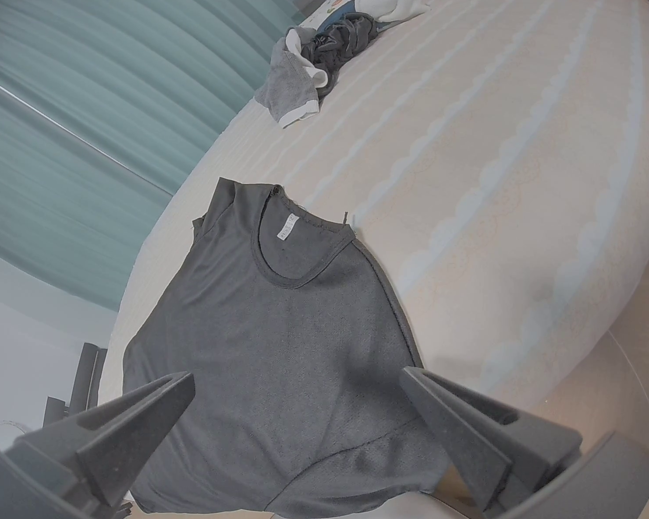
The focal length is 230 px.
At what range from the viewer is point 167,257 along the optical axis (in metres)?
0.580

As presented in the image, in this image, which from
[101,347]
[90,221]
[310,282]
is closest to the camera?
[310,282]

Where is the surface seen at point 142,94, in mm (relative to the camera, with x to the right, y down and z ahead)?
(-1109, -1064, 950)

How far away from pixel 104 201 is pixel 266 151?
1.754 m

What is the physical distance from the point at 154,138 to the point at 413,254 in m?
1.761

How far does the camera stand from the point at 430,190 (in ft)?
0.546

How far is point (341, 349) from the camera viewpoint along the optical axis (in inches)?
5.90

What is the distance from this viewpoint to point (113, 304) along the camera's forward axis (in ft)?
5.904

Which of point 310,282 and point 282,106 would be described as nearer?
point 310,282

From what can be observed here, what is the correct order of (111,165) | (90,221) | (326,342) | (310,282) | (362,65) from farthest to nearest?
(90,221), (111,165), (362,65), (310,282), (326,342)

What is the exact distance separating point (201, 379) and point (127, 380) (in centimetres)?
37.3

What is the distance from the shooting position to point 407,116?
0.220m

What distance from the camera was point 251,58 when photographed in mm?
1136

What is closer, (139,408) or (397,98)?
(139,408)

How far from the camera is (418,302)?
0.139 metres

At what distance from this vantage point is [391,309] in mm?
143

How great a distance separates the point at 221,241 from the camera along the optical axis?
1.154 feet

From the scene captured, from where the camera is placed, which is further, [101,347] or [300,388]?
[101,347]

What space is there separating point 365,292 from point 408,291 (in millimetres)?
30

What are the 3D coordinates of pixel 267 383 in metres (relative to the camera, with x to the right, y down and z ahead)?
(-0.045, 0.104, 0.172)

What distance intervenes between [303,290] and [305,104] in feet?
1.187

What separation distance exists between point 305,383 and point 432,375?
0.100 meters

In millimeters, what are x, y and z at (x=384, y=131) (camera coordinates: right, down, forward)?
(70, -141, 232)
